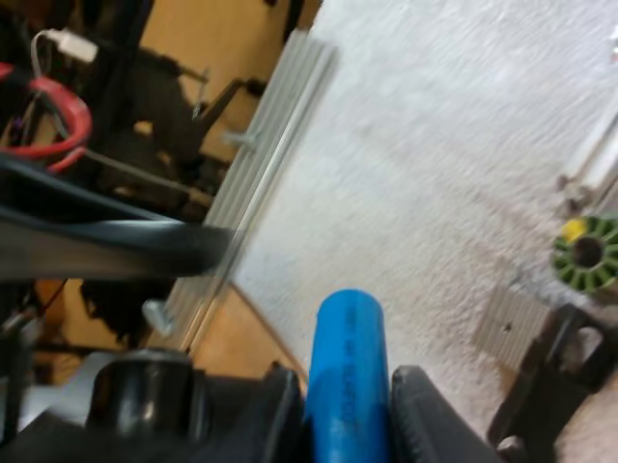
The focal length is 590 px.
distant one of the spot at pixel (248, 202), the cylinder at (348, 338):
The spot at pixel (248, 202)
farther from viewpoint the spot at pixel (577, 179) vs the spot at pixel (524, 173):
The spot at pixel (524, 173)
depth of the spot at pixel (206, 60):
1914 millimetres
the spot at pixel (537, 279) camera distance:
351 millimetres
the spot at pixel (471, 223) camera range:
397 millimetres
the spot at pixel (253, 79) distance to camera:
2000 millimetres
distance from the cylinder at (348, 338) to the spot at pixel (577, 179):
249 millimetres
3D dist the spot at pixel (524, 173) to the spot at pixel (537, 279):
70 millimetres
